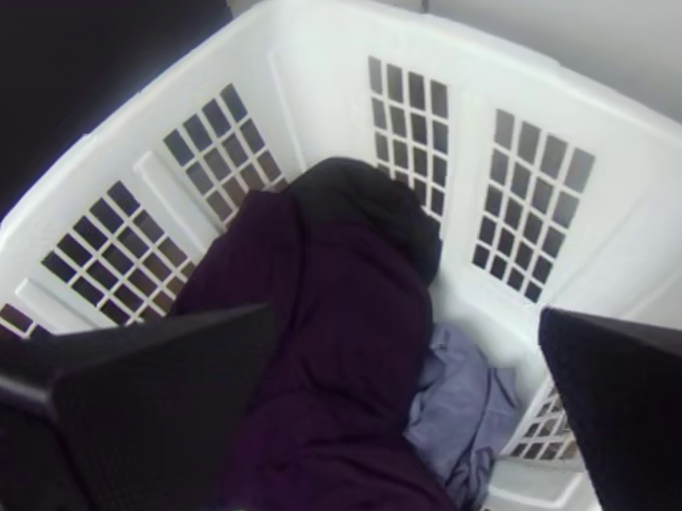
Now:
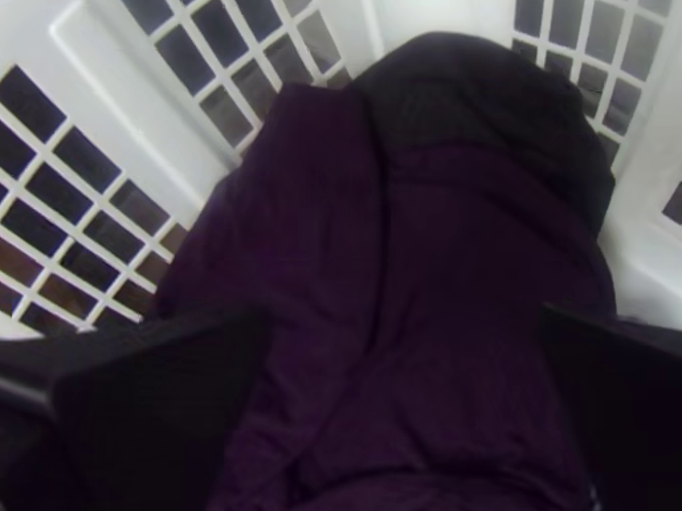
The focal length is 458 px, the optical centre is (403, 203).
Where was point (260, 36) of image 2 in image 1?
[237, 165]
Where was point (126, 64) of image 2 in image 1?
[171, 180]
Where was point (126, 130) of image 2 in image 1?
[169, 213]
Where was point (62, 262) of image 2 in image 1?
[129, 278]
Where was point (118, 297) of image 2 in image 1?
[155, 300]
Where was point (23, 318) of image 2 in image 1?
[102, 308]
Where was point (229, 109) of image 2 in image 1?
[221, 202]
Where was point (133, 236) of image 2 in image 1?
[167, 267]
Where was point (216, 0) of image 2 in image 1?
[215, 149]
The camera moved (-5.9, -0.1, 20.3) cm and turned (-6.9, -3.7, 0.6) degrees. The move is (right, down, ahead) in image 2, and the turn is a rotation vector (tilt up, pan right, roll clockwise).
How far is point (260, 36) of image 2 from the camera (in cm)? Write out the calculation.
Match in image 1: (237, 165)
Lens distortion: too large to triangulate
Estimated depth ~ 20.5 cm
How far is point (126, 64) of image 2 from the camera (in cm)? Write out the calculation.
Match in image 1: (171, 180)
Lens distortion: too large to triangulate
Estimated depth ~ 16.1 cm
